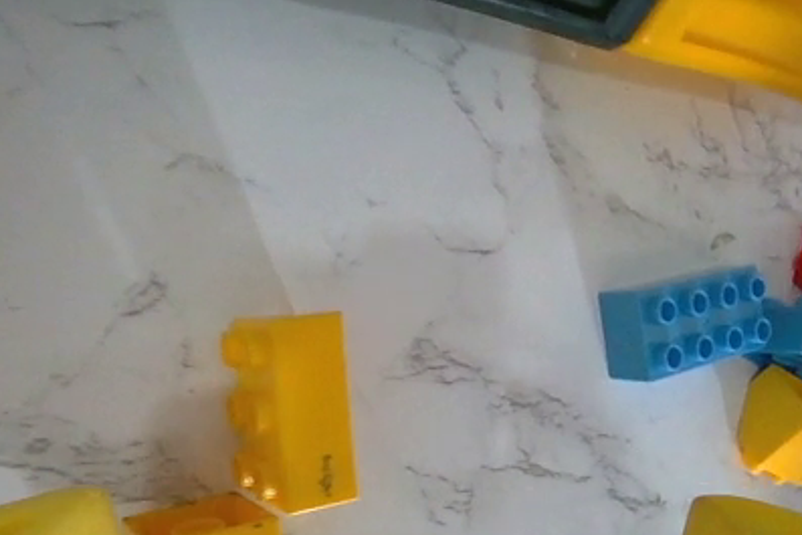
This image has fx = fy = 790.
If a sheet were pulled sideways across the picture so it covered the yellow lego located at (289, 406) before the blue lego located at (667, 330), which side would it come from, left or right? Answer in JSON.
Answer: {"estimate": "left"}
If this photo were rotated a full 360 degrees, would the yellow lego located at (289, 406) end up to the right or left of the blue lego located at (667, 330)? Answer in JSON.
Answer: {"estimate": "left"}
